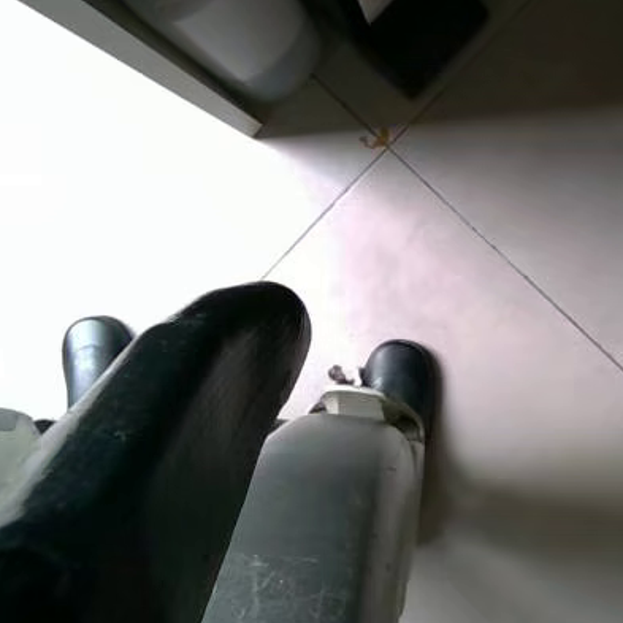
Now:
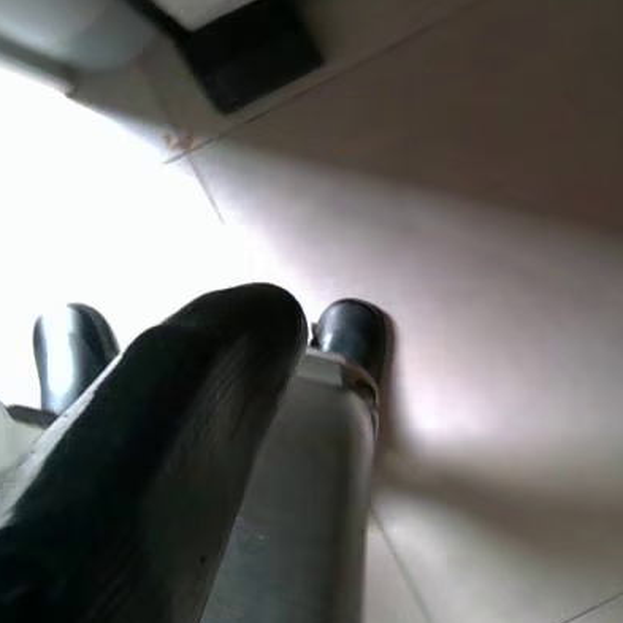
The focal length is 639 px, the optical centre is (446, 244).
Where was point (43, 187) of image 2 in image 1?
[262, 230]
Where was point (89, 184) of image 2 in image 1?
[304, 212]
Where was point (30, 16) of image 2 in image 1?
[252, 46]
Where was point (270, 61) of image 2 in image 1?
[442, 31]
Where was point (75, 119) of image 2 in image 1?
[269, 156]
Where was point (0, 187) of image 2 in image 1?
[222, 245]
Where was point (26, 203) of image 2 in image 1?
[251, 251]
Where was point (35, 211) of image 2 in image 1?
[263, 255]
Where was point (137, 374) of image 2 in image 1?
on the gripper
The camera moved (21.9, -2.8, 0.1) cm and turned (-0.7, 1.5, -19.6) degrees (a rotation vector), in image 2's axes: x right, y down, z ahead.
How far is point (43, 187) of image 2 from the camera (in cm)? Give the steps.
Same point in image 1: (262, 230)
Lens distortion: small
With the camera's turn undone = (262, 230) rotated by (0.7, -1.5, 19.6) degrees = (261, 158)
Parallax in x = 261 − 43 = 218 px
Pixels from centre = 261 − 446 = -185 px
Depth = (focal length × move right − pixels from centre × move ahead) / parallax = (639 × 21.9 − (-185) × 0.1) / 218 = (13994.1 − (-18.5)) / 218 = 14012.6 / 218 = 64.3 cm
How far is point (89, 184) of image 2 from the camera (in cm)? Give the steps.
Same point in image 1: (304, 212)
Lens distortion: small
With the camera's turn undone = (304, 212) rotated by (0.7, -1.5, 19.6) degrees = (307, 155)
Parallax in x = 307 − 89 = 218 px
Pixels from centre = 307 − 446 = -139 px
Depth = (focal length × move right − pixels from centre × move ahead) / parallax = (639 × 21.9 − (-139) × 0.1) / 218 = (13994.1 − (-13.9)) / 218 = 14008 / 218 = 64.3 cm
